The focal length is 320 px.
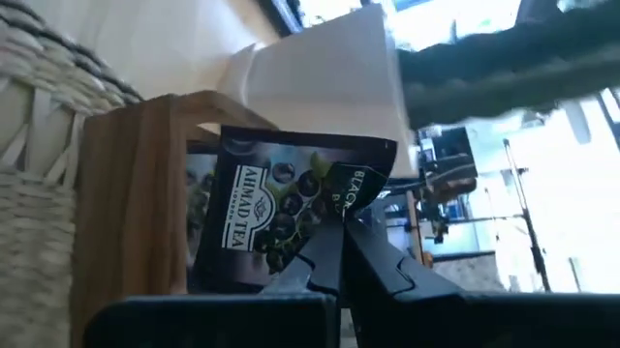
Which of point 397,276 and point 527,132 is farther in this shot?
point 527,132

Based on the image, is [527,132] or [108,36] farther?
[527,132]

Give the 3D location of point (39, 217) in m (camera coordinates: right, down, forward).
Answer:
(-0.098, 0.014, 0.111)

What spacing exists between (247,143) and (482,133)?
4031mm

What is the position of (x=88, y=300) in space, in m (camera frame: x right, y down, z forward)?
(-0.081, 0.044, 0.111)

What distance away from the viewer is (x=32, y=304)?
0.346ft

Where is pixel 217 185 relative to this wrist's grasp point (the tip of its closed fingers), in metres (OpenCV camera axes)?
(-0.051, -0.015, 0.021)

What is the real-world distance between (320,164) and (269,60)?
6.80 inches

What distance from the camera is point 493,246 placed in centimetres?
342.2

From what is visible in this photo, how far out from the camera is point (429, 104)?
0.251m

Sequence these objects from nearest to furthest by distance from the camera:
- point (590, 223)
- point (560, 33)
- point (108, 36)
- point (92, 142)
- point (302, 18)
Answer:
point (92, 142) < point (108, 36) < point (560, 33) < point (302, 18) < point (590, 223)

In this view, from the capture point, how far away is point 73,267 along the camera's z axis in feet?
0.382

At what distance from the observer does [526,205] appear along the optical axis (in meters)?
3.389

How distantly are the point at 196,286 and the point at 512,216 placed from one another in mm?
3952

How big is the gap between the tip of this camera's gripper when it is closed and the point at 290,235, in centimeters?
2.4

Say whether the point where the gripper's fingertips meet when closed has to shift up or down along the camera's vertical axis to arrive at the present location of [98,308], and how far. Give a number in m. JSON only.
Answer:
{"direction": "down", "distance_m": 0.028}

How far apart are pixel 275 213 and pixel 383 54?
0.147 metres

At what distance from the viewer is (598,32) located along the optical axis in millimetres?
221

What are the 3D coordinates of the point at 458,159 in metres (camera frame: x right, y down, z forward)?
(1.286, -0.157, 2.882)

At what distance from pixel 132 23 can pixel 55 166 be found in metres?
0.095

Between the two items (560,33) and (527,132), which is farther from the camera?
(527,132)

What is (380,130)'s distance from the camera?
0.221 meters

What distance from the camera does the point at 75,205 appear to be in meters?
0.122

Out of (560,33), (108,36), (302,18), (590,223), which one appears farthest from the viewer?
(590,223)

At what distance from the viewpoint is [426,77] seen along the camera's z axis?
247 mm

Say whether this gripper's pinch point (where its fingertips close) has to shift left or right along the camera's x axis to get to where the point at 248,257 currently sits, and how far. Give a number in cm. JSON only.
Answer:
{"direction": "left", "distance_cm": 3.6}

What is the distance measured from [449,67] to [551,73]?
0.237 ft
